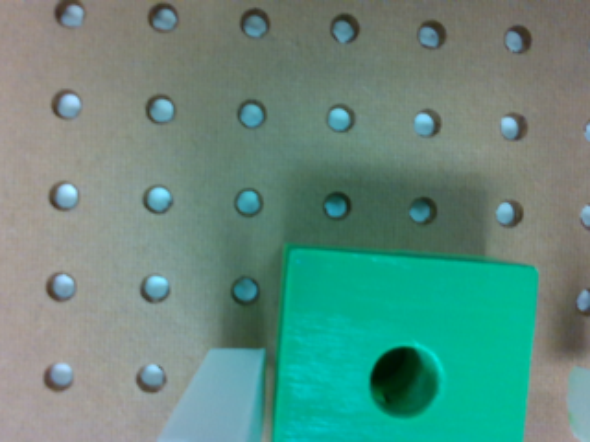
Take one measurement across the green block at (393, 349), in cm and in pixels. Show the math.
Physical size: about 5.8 cm
Opposite edges: (278, 343), (530, 358)
Apparent size = sqrt((530 - 278)^2 + (358 - 343)^2) = 252 px
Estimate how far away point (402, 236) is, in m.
0.16
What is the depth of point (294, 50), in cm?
15.9
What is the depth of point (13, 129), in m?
0.15
